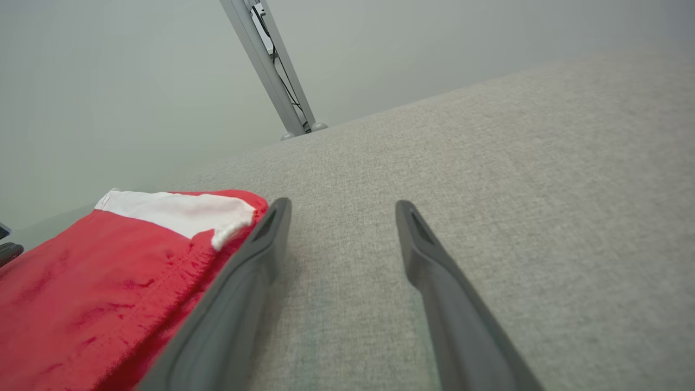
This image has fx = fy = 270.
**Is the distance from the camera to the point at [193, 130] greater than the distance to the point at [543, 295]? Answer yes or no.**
Yes

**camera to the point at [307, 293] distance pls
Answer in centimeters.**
13.5

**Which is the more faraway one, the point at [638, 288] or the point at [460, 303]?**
point at [638, 288]

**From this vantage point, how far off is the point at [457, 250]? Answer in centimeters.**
12.9

